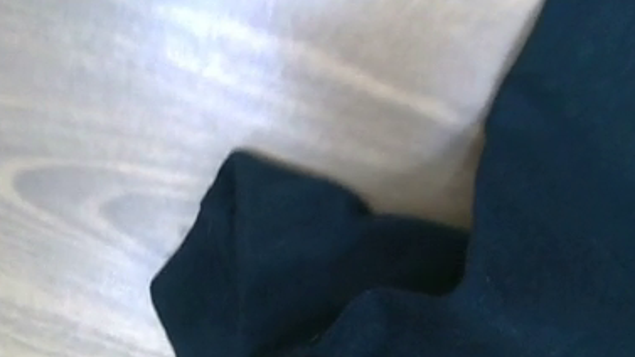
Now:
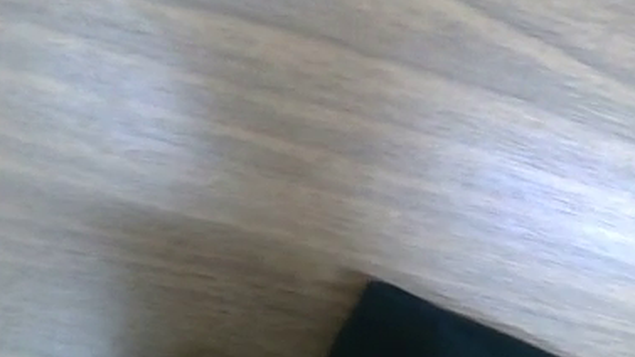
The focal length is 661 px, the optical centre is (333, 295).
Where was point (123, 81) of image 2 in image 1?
out of view
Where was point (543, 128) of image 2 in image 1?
out of view
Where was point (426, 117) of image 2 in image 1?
out of view
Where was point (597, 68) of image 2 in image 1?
out of view
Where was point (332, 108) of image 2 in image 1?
out of view
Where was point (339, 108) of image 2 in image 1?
out of view
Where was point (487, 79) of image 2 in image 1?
out of view
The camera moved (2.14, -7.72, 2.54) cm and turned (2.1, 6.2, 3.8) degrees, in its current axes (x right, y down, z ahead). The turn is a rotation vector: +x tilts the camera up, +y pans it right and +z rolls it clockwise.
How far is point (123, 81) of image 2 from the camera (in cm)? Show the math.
In image 1: out of view, so can't triangulate
Estimated depth ~ 13.4 cm
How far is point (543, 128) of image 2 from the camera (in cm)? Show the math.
In image 1: out of view, so can't triangulate
Estimated depth ~ 14.6 cm
